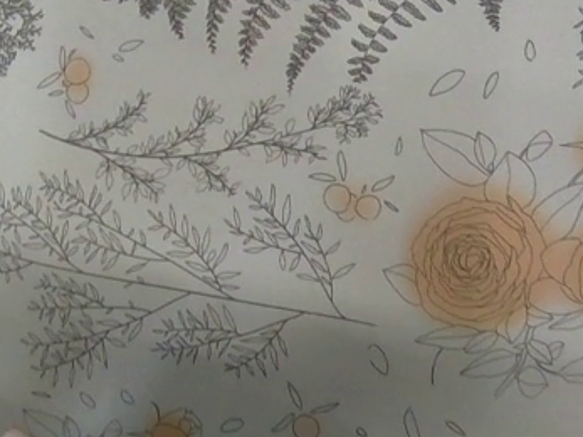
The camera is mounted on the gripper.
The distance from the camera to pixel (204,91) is 23 cm.
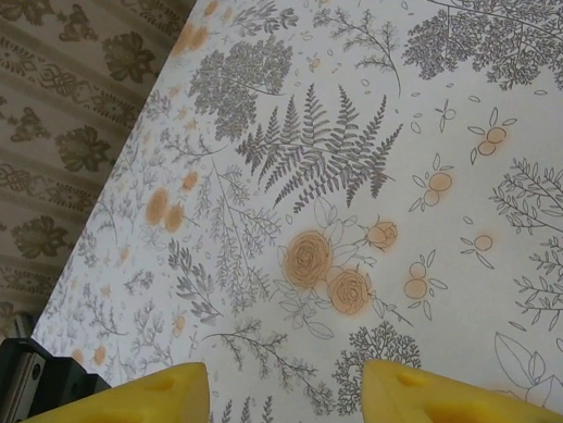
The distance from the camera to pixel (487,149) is 23 cm.
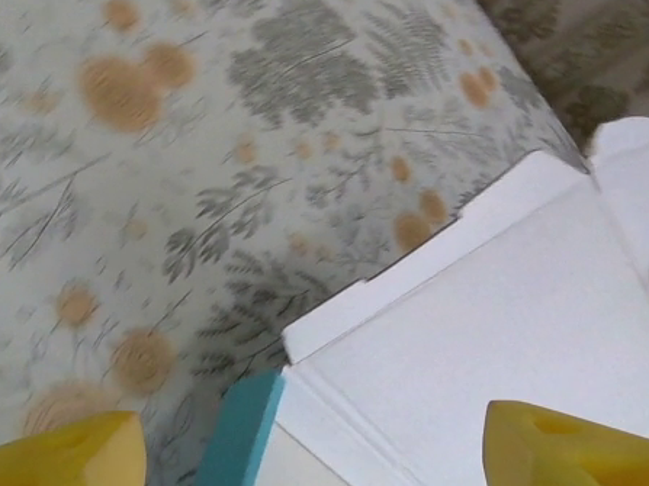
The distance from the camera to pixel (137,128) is 30 cm.
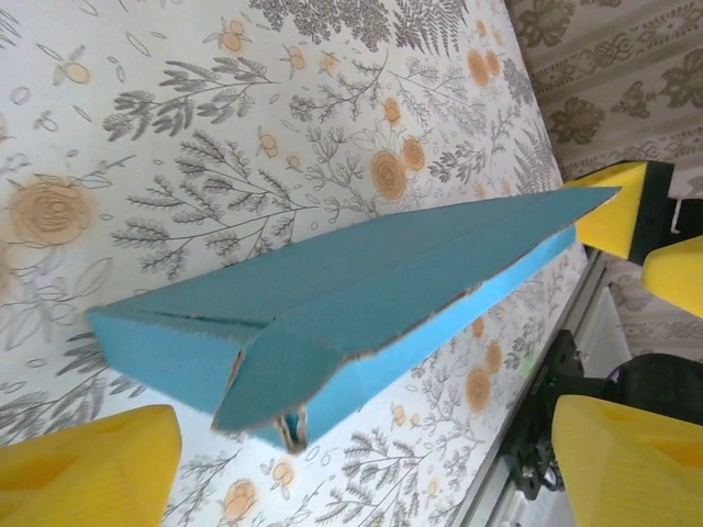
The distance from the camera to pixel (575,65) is 57 cm.
